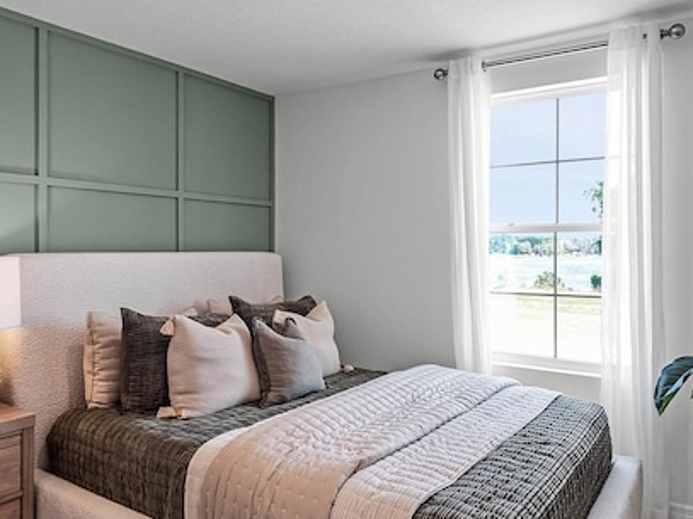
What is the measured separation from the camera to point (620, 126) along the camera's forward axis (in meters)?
2.87

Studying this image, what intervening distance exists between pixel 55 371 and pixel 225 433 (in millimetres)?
976

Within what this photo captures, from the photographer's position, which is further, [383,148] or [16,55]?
[383,148]

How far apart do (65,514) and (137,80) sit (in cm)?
228

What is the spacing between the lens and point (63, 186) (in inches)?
118

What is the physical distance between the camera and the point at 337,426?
221 cm

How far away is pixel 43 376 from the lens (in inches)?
104

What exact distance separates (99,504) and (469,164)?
2.48m

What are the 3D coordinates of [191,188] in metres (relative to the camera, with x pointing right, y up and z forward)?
(-0.99, 0.46, 3.68)

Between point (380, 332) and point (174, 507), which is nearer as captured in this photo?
point (174, 507)

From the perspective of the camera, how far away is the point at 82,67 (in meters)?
3.04

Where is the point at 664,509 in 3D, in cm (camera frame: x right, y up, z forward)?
(154, -120, 279)

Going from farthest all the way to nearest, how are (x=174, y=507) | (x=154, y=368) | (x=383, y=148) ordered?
(x=383, y=148), (x=154, y=368), (x=174, y=507)

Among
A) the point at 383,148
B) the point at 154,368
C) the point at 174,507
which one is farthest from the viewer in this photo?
the point at 383,148

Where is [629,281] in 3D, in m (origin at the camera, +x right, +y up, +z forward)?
(1.40, -0.11, 2.85)

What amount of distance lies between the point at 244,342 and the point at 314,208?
1509mm

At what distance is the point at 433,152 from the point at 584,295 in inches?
48.3

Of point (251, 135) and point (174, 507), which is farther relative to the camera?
point (251, 135)

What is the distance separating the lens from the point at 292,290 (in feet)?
13.9

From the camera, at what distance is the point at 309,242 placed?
413 cm

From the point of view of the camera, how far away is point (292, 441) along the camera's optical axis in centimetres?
205

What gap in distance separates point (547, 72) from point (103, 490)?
119 inches

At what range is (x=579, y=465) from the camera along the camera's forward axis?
2.07 m
